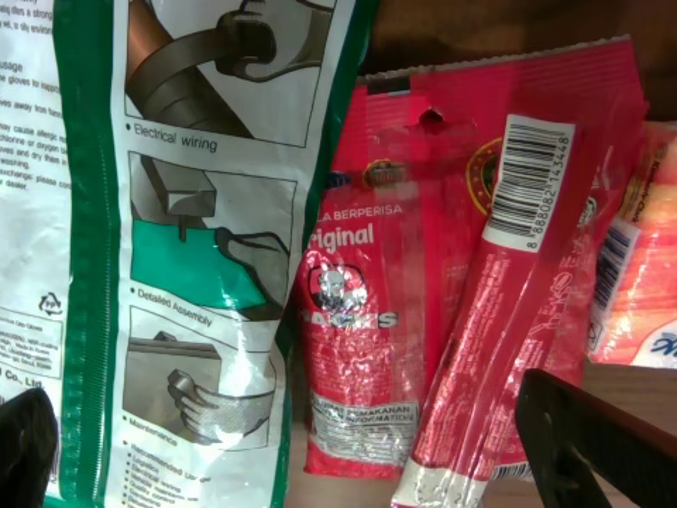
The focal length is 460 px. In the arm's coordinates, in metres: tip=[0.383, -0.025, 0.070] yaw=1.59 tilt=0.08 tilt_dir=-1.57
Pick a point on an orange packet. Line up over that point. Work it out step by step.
Orange packet: at (666, 254)
Going straight down, the gripper lands at: (285, 319)
Error right in the image ≈ 0.106 m
Error up in the image ≈ 0.017 m
Image right, in the arm's axes = (cos(yaw), sin(yaw)) = (cos(1.59), sin(1.59)) = (-0.019, 1.000)
Image up, in the arm's axes = (-sin(yaw), cos(yaw)) = (-1.000, -0.019)
Move = error right × image right + error up × image up = 0.106 × (-0.019, 1.000) + 0.017 × (-1.000, -0.019) = (-0.019, 0.106) m
Goal = tip + move = (0.383, -0.025) + (-0.019, 0.106) = (0.364, 0.081) m
Distance to move = √((-0.019)² + 0.106²) = 0.108 m
Lined up already (within 0.02 m)? 0.108 ≥ 0.02, so no
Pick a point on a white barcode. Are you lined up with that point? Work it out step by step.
White barcode: at (532, 178)
Going straight down, the gripper lands at: (285, 319)
Error right in the image ≈ 0.062 m
Error up in the image ≈ 0.040 m
Image right, in the arm's axes = (cos(yaw), sin(yaw)) = (cos(1.59), sin(1.59)) = (-0.019, 1.000)
Image up, in the arm's axes = (-sin(yaw), cos(yaw)) = (-1.000, -0.019)
Move = error right × image right + error up × image up = 0.062 × (-0.019, 1.000) + 0.040 × (-1.000, -0.019) = (-0.041, 0.061) m
Goal = tip + move = (0.383, -0.025) + (-0.041, 0.061) = (0.342, 0.036) m
Distance to move = √((-0.041)² + 0.061²) = 0.073 m
Lined up (within 0.02 m)? 0.073 ≥ 0.02, so no
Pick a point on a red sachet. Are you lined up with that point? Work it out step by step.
Red sachet: at (356, 325)
Going straight down, the gripper lands at: (285, 319)
Error right in the image ≈ 0.021 m
Error up in the image ≈ -0.011 m
Image right, in the arm's axes = (cos(yaw), sin(yaw)) = (cos(1.59), sin(1.59)) = (-0.019, 1.000)
Image up, in the arm's axes = (-sin(yaw), cos(yaw)) = (-1.000, -0.019)
Move = error right × image right + error up × image up = 0.021 × (-0.019, 1.000) + (-0.011) × (-1.000, -0.019) = (0.011, 0.021) m
Goal = tip + move = (0.383, -0.025) + (0.011, 0.021) = (0.394, -0.004) m
Distance to move = √(0.011² + 0.021²) = 0.024 m
Lined up (within 0.02 m)? 0.024 ≥ 0.02, so no
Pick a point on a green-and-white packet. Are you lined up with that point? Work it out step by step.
Green-and-white packet: at (179, 212)
Going straight down, the gripper lands at: (285, 319)
Error right in the image ≈ -0.029 m
Error up in the image ≈ 0.030 m
Image right, in the arm's axes = (cos(yaw), sin(yaw)) = (cos(1.59), sin(1.59)) = (-0.019, 1.000)
Image up, in the arm's axes = (-sin(yaw), cos(yaw)) = (-1.000, -0.019)
Move = error right × image right + error up × image up = -0.029 × (-0.019, 1.000) + 0.030 × (-1.000, -0.019) = (-0.029, -0.030) m
Goal = tip + move = (0.383, -0.025) + (-0.029, -0.030) = (0.354, -0.055) m
Distance to move = √((-0.029)² + (-0.030)²) = 0.042 m
Lined up (within 0.02 m)? 0.042 ≥ 0.02, so no
